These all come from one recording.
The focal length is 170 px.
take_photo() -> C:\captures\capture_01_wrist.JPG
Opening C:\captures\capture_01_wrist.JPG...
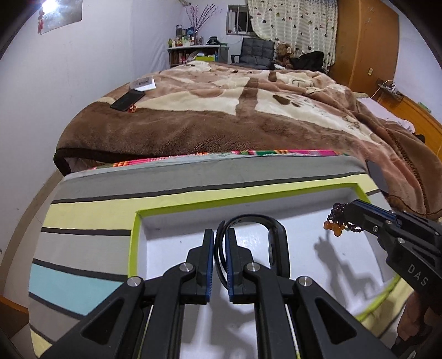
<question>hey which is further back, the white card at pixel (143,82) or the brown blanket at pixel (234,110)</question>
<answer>white card</answer>
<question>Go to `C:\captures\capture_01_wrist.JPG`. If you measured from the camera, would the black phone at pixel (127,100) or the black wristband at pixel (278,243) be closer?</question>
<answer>black wristband</answer>
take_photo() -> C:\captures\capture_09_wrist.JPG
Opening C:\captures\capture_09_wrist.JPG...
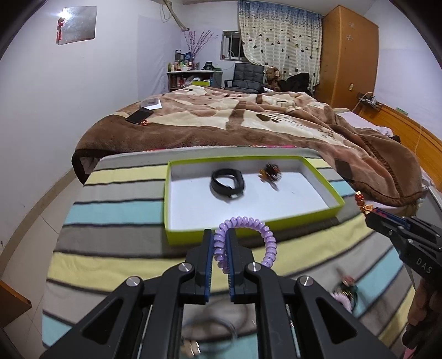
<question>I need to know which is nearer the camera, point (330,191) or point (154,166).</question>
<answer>point (330,191)</answer>
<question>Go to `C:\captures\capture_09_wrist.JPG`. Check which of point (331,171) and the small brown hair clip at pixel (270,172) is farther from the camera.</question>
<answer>point (331,171)</answer>
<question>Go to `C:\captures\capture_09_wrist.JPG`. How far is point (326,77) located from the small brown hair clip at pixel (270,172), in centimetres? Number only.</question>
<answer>221.9</answer>
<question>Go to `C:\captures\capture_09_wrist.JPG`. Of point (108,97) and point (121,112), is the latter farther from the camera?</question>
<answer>No</answer>
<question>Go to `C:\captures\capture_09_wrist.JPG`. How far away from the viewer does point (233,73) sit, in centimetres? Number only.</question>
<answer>217.6</answer>
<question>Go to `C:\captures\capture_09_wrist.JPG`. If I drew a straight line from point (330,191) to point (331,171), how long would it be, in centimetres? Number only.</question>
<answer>13.7</answer>
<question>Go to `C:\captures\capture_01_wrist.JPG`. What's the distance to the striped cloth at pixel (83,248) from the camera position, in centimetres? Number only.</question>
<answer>14.1</answer>
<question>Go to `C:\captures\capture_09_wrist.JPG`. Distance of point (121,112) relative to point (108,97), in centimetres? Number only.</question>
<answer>92.5</answer>
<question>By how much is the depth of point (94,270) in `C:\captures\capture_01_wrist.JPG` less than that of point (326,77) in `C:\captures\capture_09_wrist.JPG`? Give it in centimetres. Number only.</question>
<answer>133.9</answer>
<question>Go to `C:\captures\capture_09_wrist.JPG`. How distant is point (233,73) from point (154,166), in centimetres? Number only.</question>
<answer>257.2</answer>
